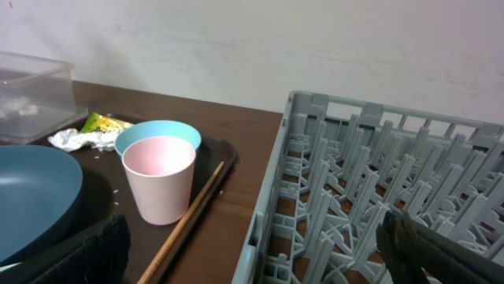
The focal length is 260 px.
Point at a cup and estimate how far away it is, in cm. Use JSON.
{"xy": [160, 157], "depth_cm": 30.4}
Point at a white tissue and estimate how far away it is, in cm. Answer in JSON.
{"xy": [67, 140], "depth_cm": 39.7}
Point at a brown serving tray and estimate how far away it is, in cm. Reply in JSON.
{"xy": [104, 173], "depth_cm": 36.3}
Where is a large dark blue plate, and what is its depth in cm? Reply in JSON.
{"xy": [41, 172], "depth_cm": 32.3}
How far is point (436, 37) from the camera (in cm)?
49.3
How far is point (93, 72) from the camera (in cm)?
66.0
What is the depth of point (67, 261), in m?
0.067
